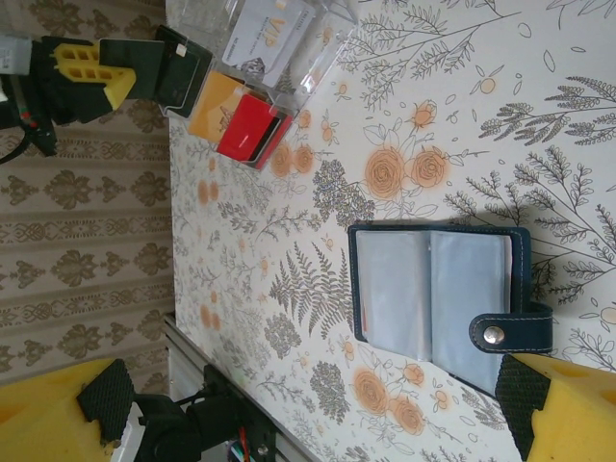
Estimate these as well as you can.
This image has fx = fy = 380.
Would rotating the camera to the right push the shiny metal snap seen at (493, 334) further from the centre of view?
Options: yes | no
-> no
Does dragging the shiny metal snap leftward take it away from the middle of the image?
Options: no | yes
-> no
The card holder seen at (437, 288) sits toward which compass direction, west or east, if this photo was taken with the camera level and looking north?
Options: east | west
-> east
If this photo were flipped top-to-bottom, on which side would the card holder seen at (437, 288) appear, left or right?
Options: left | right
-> right
